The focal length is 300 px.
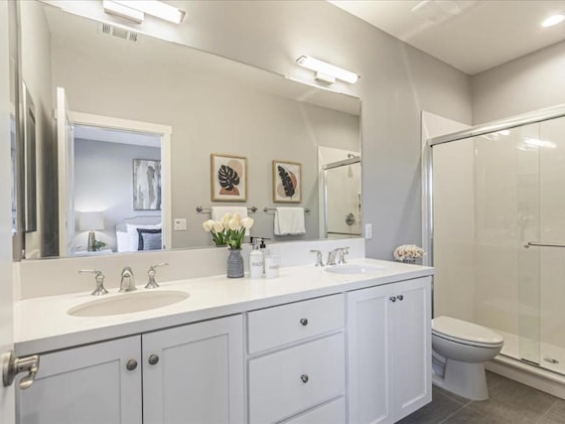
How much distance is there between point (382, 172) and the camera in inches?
92.6

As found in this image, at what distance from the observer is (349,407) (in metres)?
1.43

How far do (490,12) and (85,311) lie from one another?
9.96ft

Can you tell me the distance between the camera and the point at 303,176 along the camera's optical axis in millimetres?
2003

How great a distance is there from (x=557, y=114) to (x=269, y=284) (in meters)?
2.25

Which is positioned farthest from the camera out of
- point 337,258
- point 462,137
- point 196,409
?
point 462,137

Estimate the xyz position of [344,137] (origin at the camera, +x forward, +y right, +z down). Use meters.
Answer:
(2.17, 0.44, -0.53)

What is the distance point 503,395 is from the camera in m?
2.07

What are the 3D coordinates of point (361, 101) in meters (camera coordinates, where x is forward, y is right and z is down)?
(2.24, 0.58, -0.81)

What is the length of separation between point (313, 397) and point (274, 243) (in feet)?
2.71

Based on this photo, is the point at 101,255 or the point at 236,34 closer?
the point at 101,255

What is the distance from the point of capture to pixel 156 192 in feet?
4.83

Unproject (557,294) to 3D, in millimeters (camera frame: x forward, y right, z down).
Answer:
(2482, 2231, 669)

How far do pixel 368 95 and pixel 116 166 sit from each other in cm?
180

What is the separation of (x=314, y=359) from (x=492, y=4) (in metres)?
2.56

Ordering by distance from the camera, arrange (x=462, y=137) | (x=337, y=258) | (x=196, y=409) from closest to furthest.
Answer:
(x=196, y=409) < (x=337, y=258) < (x=462, y=137)

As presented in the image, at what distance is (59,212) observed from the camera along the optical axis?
128 cm

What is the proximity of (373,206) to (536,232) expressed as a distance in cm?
148

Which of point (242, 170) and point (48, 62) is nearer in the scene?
point (48, 62)

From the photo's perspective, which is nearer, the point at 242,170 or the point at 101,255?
the point at 101,255

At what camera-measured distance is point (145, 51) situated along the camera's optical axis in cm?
145

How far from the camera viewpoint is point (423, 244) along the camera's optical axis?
2.63m

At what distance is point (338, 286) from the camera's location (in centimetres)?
140
